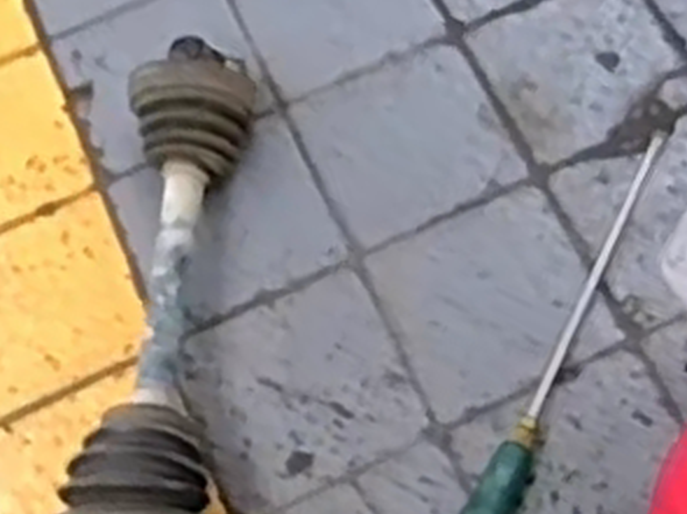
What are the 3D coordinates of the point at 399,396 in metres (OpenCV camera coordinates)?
(0.040, 0.100, 0.945)

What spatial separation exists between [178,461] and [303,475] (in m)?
0.099

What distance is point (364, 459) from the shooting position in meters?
0.931

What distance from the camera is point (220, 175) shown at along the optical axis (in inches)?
39.99

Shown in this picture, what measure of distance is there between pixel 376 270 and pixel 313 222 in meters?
0.065

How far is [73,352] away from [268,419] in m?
0.160

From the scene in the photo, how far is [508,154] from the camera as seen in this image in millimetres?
1017

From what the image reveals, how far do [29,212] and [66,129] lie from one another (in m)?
0.078

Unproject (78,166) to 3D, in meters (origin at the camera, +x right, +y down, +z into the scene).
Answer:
(-0.208, -0.072, 1.078)

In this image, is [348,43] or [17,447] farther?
[348,43]

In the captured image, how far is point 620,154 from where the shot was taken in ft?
3.287

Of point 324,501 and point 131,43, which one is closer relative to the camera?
point 324,501

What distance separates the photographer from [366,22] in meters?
1.093

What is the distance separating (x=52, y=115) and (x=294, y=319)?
28.1cm

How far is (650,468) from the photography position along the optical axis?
89.5cm

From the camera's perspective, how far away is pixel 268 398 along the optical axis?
963mm

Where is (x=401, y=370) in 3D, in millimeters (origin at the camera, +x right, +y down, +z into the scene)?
(43, 82, 954)

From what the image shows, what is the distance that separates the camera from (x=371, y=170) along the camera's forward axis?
102.8cm

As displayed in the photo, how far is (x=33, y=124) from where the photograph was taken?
1103mm

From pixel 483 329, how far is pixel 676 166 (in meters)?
0.197

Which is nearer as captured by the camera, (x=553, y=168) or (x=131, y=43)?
(x=553, y=168)
